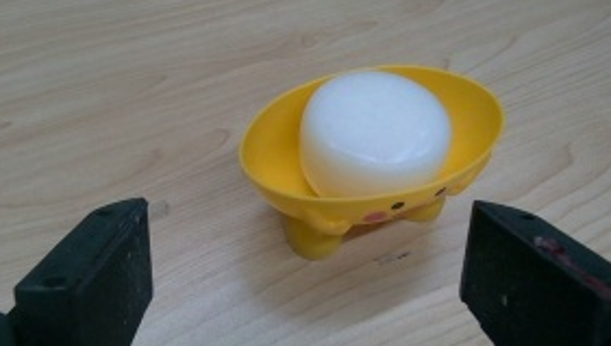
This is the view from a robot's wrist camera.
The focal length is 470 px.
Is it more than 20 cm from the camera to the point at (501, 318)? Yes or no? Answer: no
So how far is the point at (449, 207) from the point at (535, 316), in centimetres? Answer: 18.6 cm
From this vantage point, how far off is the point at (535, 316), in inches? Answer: 3.2 in
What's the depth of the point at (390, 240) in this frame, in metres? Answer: 0.245 m
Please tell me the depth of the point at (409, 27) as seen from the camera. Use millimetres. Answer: 367 mm
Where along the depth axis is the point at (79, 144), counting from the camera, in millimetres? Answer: 263 mm
